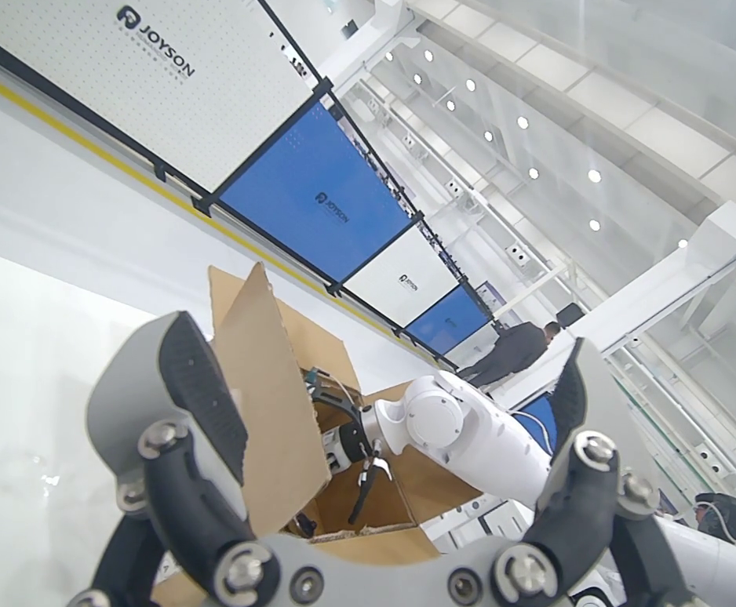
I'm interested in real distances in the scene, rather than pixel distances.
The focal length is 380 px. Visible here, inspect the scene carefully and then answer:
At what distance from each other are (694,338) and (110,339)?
9.967 metres

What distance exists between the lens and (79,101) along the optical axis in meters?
1.971

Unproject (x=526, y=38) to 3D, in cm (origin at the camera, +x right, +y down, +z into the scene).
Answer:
(293.0, -495.6, 688.3)

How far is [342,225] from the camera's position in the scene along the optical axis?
3.298 m

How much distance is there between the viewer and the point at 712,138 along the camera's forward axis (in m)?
5.346

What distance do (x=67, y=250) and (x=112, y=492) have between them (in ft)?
4.662

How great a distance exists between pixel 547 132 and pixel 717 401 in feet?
21.137

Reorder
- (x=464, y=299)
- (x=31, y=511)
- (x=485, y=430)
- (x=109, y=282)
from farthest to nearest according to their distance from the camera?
(x=464, y=299)
(x=109, y=282)
(x=485, y=430)
(x=31, y=511)

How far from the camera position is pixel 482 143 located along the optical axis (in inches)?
321.18

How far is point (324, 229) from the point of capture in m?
3.260

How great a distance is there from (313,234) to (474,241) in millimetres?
5107

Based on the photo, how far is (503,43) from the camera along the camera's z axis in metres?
7.001

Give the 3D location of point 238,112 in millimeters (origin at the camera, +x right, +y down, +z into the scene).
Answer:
(-782, -1158, 2323)

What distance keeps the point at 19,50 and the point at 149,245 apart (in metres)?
1.062

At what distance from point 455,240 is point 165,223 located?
6105 millimetres

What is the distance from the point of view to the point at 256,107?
7.665ft

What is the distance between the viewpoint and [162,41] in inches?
75.86

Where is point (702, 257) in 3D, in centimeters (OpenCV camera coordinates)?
(526.3, -73.9, 550.0)

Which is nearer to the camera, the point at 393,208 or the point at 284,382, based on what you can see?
the point at 284,382

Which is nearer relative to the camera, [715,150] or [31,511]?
[31,511]

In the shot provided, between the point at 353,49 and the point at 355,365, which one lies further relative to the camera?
the point at 353,49

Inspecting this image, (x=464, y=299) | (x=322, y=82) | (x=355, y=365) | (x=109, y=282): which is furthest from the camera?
(x=464, y=299)

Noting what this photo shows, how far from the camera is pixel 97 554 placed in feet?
1.098
